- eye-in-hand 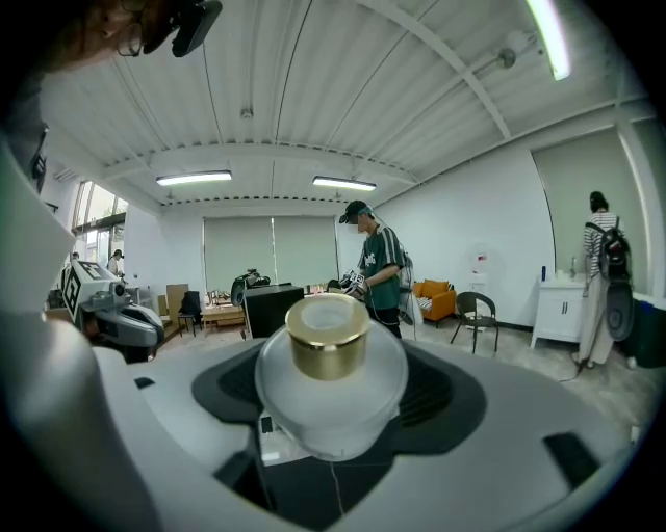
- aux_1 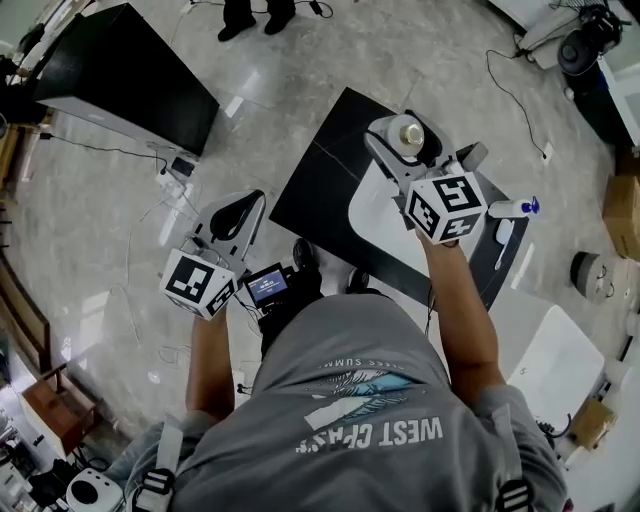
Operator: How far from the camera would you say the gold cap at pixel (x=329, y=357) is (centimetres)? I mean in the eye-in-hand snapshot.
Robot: 6 cm
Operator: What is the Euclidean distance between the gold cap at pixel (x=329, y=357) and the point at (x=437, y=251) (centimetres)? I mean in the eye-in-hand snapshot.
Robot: 332 cm
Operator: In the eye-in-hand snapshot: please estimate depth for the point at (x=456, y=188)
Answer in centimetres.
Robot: 216 cm
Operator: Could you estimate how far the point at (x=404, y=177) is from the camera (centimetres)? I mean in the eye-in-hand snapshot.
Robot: 262 cm
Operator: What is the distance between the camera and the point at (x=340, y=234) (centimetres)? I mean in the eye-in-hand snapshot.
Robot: 435 cm
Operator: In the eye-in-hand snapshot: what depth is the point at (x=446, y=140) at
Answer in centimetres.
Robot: 165 cm
